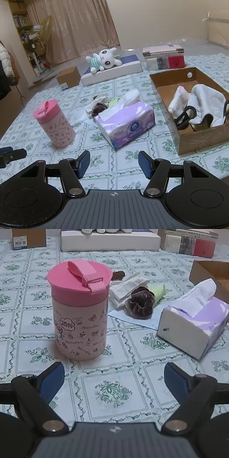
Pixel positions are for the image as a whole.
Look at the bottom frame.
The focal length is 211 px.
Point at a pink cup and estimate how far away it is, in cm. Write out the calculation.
Location: (79, 311)
Edges: (52, 307), (107, 313)
Span in the image = √((107 − 52)² + (313 − 307)²) = 55 px
True span ≈ 7.8 cm
Depth = focal length × true span ÷ span in the image = 211 × 7.8 ÷ 55 = 29.9 cm
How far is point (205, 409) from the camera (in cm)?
7.0
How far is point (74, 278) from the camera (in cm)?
26.8
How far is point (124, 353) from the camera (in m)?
0.35
